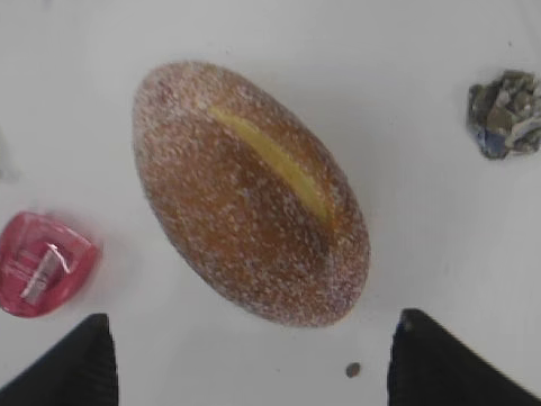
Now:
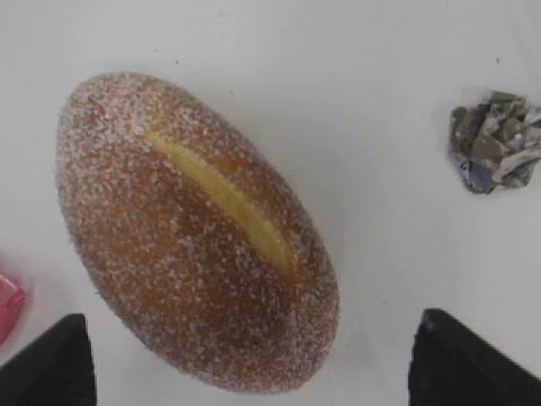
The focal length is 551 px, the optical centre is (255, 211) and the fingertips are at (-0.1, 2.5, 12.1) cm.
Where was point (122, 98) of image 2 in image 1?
[187, 80]
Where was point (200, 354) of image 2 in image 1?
[254, 286]
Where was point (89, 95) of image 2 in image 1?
[159, 79]
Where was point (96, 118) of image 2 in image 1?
[165, 97]
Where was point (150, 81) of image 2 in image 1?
[210, 67]
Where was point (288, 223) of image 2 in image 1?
[328, 177]
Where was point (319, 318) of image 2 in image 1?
[353, 261]
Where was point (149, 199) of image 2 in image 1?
[213, 159]
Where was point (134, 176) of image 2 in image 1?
[200, 141]
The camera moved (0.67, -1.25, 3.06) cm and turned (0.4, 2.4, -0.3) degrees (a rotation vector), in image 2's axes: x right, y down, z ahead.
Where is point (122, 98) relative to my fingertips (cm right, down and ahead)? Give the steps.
Same point in image 1: (187, 80)
Lens distortion: small
Without the rotation = (187, 80) rotated by (-0.4, -2.4, 0.3) degrees = (164, 83)
Shift in x = 164 - 122 = 42 px
Pixels from centre = 164 - 255 = -91 px
Depth = (focal length * move right - pixels from centre * move ahead) / shift = (551 * 0.67 - (-91) * 3.06) / 42 = (369.17 - (-278.46)) / 42 = 647.63 / 42 = 15.4 cm
Right of the camera = (x - centre x) * depth / focal length = (122 - 255) * 15.4 / 551 = -3.7 cm
Down from the camera = (y - centre y) * depth / focal length = (98 - 211) * 15.4 / 551 = -3.2 cm
Offset = (right, down, depth) - fingertips = (-3.7, -3.2, 15.4) - (-0.1, 2.5, 12.1) = (-3.6, -5.7, 3.3) cm
Between the fingers? no
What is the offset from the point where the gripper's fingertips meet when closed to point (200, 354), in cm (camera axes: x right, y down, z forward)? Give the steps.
Same point in image 1: (254, 286)
Lens distortion: small
Without the rotation = (254, 286) rotated by (-0.4, -2.4, 0.3) degrees = (230, 290)
Shift in y = 290 - 354 = -64 px
Pixels from centre = 290 - 211 = 79 px
Depth = (focal length * move down - pixels from centre * move ahead) / shift = (551 * (-1.25) - 79 * 3.06) / (-64) = (-688.75 - 241.74) / (-64) = -930.49 / (-64) = 14.5 cm
Right of the camera = (x - centre x) * depth / focal length = (200 - 255) * 14.5 / 551 = -1.4 cm
Down from the camera = (y - centre y) * depth / focal length = (354 - 211) * 14.5 / 551 = 3.8 cm
Offset = (right, down, depth) - fingertips = (-1.4, 3.8, 14.5) - (-0.1, 2.5, 12.1) = (-1.3, 1.3, 2.4) cm
Between the fingers? no
